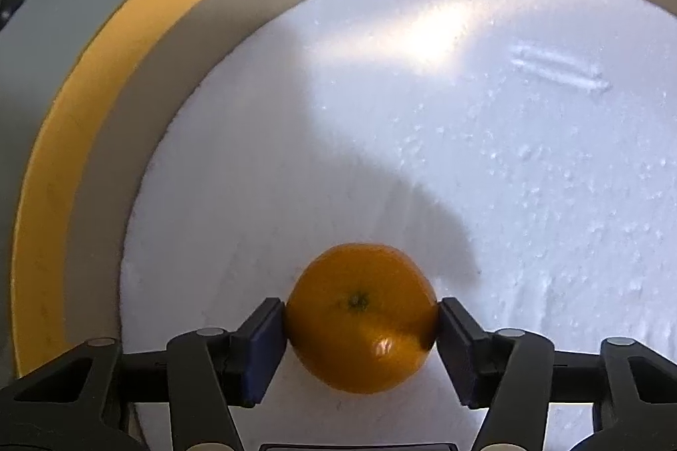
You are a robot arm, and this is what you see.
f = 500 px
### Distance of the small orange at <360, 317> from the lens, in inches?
approx. 4.9 in

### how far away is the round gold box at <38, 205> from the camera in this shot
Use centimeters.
approx. 13.8 cm

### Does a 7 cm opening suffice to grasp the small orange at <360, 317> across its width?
yes

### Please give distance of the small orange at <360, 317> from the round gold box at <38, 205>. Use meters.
approx. 0.110 m

